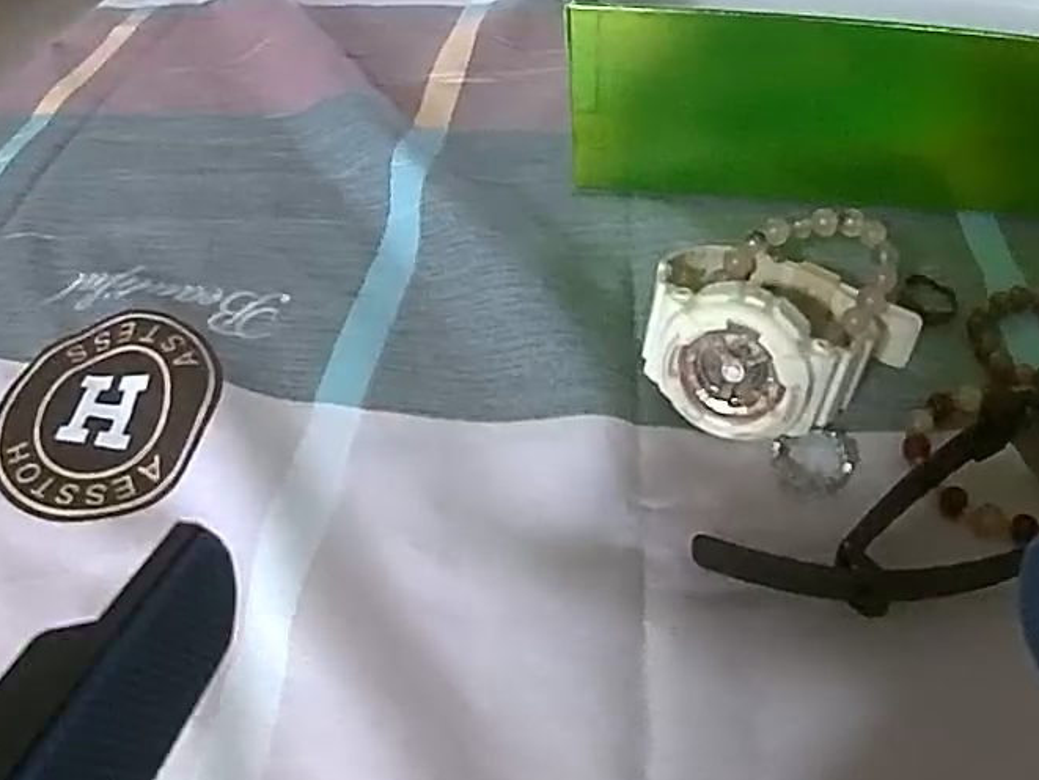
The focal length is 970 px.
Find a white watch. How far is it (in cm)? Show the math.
Position in the image: (748, 353)
Endpoints: (648, 320), (862, 374)
Size in the image = √((862 - 648)² + (374 - 320)²) = 221 px
Real size ≈ 5.8 cm
Distance from the camera = focal length × real size / size in the image = 970 × 5.8 / 221 = 25.5 cm
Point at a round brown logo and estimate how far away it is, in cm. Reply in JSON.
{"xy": [102, 417], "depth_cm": 25.7}
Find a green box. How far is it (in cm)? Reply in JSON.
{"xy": [862, 33], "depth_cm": 29.8}
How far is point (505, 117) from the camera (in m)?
0.39
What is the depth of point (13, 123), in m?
0.40
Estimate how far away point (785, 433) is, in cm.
25.1
